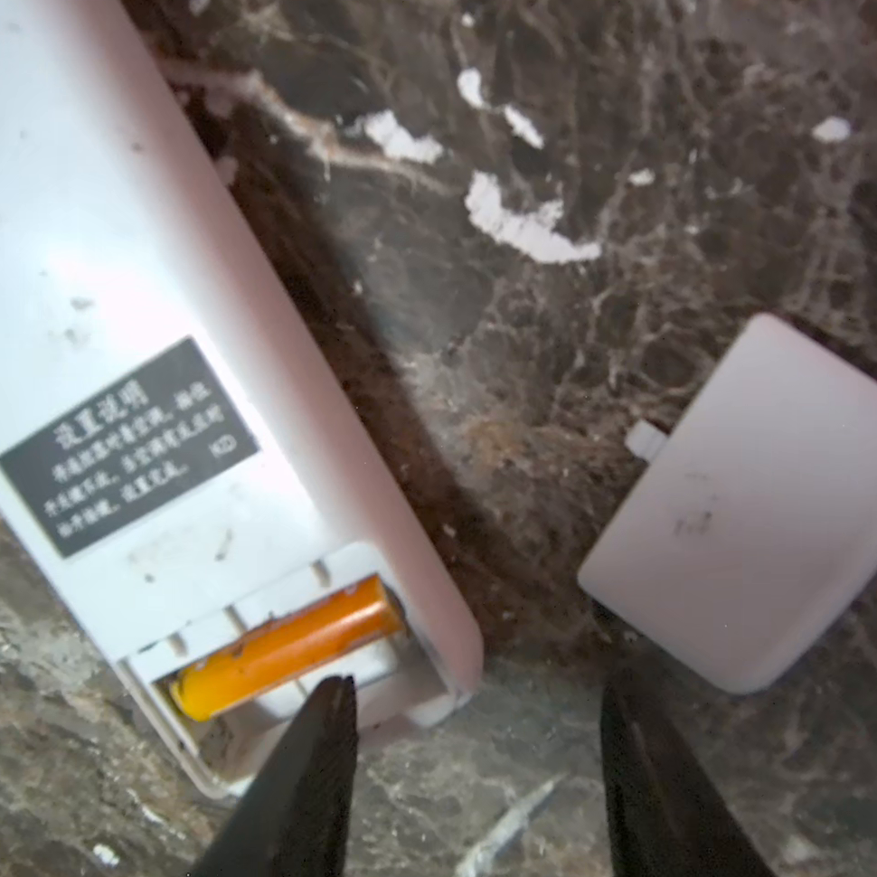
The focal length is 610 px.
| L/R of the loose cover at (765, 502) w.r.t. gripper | right |
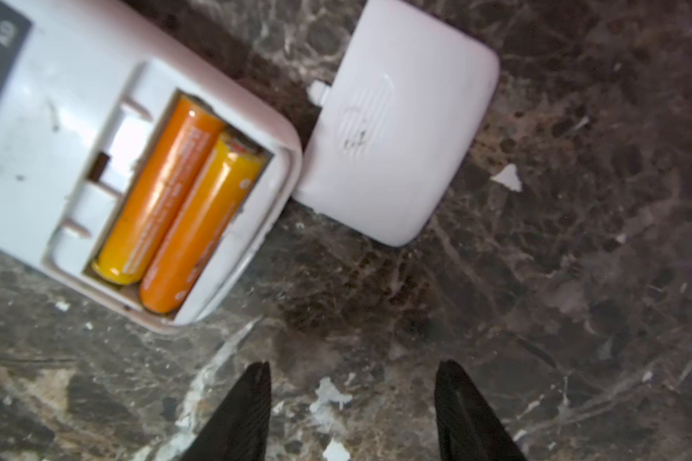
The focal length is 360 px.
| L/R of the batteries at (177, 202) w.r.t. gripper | left |
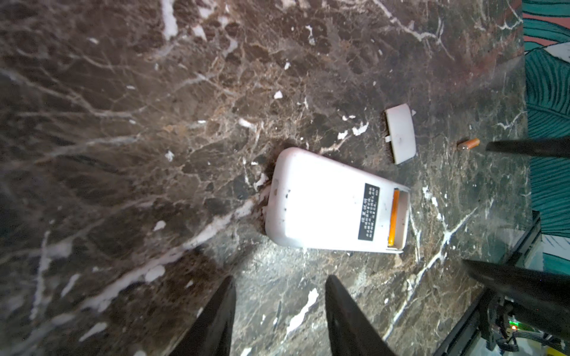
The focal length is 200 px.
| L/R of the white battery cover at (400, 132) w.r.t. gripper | right |
